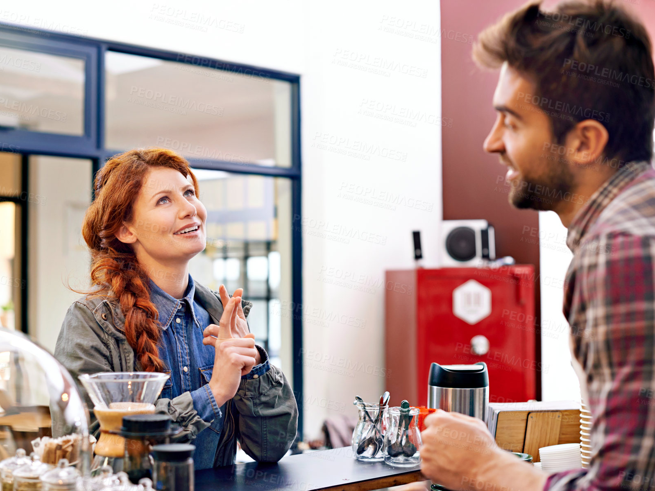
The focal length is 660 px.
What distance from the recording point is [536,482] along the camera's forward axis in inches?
40.8

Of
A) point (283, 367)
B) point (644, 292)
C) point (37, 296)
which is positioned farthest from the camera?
point (37, 296)

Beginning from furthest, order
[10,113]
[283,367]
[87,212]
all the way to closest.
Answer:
[283,367]
[10,113]
[87,212]

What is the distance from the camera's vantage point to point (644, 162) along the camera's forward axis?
1.05 metres

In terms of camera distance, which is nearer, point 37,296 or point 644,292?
point 644,292

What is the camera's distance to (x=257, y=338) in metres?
5.16

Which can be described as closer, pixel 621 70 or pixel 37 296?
pixel 621 70

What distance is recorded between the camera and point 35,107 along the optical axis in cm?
407

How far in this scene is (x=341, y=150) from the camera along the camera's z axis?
16.4 feet

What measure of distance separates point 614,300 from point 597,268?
5 centimetres

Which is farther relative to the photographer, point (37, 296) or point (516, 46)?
point (37, 296)

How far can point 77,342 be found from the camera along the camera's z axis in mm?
1725

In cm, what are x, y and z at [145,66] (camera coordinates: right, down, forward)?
(-124, -122, 450)

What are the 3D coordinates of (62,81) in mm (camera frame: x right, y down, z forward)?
(-1691, -1045, 4190)

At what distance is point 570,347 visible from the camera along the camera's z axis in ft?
3.33

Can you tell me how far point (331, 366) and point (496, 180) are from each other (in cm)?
196

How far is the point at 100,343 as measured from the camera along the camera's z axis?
1752 millimetres

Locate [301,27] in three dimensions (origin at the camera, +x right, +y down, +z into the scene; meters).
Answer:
(-0.20, -1.66, 5.02)

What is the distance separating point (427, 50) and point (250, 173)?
6.00ft

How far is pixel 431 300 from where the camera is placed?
4590mm

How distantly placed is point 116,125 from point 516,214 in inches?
120

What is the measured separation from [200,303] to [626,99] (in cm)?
143

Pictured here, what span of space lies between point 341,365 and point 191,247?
311 cm
